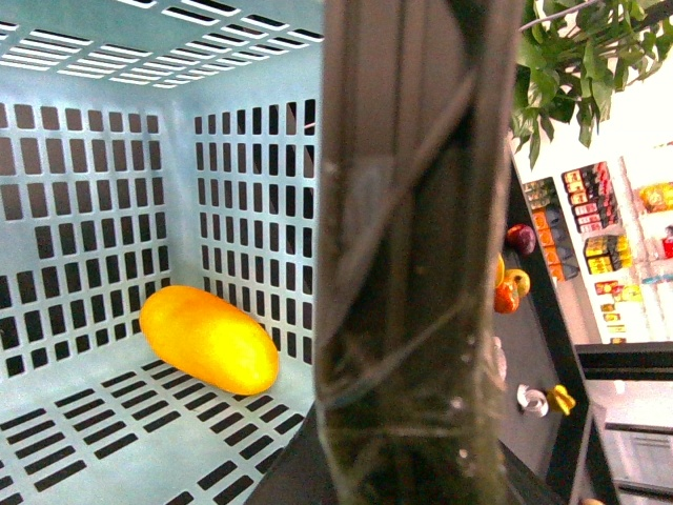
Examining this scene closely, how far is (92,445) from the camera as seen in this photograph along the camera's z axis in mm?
259

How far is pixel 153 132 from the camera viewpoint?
31.9 cm

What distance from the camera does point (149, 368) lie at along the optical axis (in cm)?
32.7

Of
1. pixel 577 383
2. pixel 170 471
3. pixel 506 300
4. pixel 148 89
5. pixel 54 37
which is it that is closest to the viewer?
pixel 54 37

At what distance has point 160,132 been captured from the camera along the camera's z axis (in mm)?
323

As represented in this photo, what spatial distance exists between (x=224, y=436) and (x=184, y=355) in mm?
64

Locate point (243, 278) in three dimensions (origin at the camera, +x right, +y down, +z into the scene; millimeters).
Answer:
(-74, 16, 336)

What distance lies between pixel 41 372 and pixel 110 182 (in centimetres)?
14.1

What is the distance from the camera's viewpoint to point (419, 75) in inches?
2.39

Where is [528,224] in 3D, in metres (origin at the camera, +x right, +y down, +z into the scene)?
(0.500, -0.089, 1.088)

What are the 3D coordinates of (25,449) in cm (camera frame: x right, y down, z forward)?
(-18.9, 11.6, 25.3)

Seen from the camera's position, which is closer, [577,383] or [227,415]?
[227,415]

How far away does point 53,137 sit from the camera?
272mm

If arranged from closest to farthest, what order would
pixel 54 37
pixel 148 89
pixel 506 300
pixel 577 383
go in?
1. pixel 54 37
2. pixel 148 89
3. pixel 506 300
4. pixel 577 383

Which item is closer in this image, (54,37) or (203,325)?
(54,37)

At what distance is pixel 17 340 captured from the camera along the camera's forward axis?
27.7cm

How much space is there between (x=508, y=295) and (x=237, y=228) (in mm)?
770

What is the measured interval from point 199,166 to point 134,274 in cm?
9.9

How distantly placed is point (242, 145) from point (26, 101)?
132mm

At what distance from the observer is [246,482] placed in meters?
0.24

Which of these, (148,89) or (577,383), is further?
(577,383)

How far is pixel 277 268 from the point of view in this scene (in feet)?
1.03

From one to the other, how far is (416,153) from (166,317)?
11.21 inches
